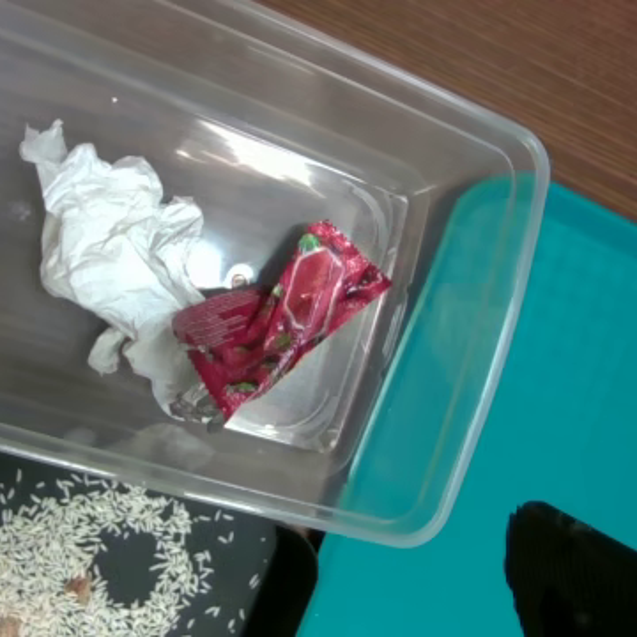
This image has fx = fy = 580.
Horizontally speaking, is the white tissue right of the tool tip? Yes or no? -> no
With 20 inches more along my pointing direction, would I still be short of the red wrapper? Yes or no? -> no
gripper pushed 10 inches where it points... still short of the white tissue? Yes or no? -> no
